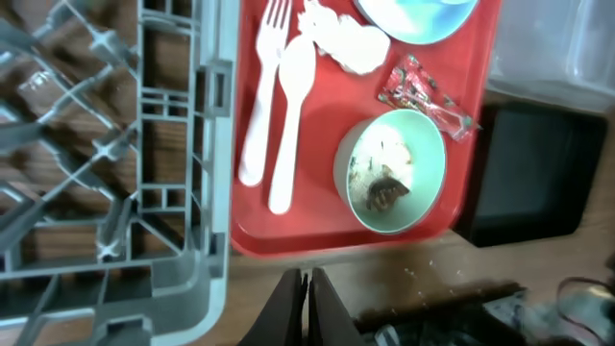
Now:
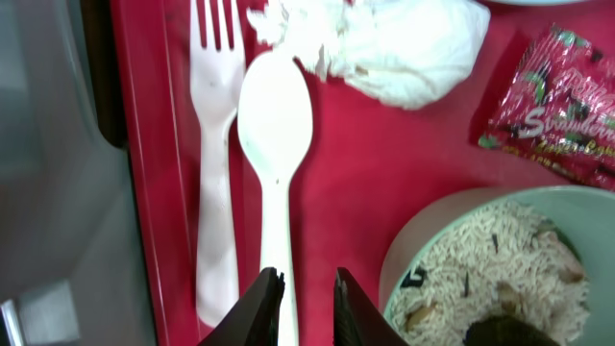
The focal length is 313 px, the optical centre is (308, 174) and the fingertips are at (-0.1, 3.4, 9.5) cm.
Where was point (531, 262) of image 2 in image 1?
[395, 155]
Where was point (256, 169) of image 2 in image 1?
[287, 93]
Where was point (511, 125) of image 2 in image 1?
[391, 91]
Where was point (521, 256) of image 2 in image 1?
[391, 152]
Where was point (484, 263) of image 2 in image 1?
[377, 155]
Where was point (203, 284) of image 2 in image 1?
[248, 155]
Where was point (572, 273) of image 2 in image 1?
[408, 160]
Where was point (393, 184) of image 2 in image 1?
[343, 112]
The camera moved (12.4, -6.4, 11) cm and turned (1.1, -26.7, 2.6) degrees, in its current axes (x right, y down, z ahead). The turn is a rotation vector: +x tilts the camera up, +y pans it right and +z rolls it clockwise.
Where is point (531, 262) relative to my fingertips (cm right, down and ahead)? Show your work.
In image 1: (395, 155)
Lens distortion: small
Corrected for the turn = (395, 155) rotated by (-1.1, 26.7, -2.6) degrees = (591, 147)
Disparity in y = 147 - 262 = -115 px
Pixels from centre = 147 - 174 = -27 px
Depth = (focal length * move down - pixels from centre * move ahead) / disparity = (313 * (-6.4) - (-27) * 11) / (-115) = (-2003.2 - (-297)) / (-115) = -1706.2 / (-115) = 14.8 cm
Right of the camera: about 10.7 cm
Down from the camera: about 4.2 cm
Offset = (right, down, depth) - fingertips = (10.7, 4.2, 14.8) - (-0.1, 3.4, 9.5) = (10.8, 0.8, 5.3) cm
Between the fingers? no
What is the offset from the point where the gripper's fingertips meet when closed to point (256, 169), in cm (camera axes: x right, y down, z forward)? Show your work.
In image 1: (287, 93)
Lens distortion: small
Corrected for the turn = (287, 93) rotated by (-1.1, 26.7, -2.6) degrees = (436, 91)
Disparity in x = 436 - 256 = 180 px
Pixels from centre = 436 - 308 = 128 px
Depth = (focal length * move right - pixels from centre * move ahead) / disparity = (313 * 12.4 - 128 * 11) / 180 = (3881.2 - 1408) / 180 = 2473.2 / 180 = 13.7 cm
Right of the camera = (x - centre x) * depth / focal length = (256 - 308) * 13.7 / 313 = -2.3 cm
Down from the camera = (y - centre y) * depth / focal length = (169 - 174) * 13.7 / 313 = -0.2 cm
Offset = (right, down, depth) - fingertips = (-2.3, -0.2, 13.7) - (-0.1, 3.4, 9.5) = (-2.2, -3.6, 4.2) cm
Between the fingers? no
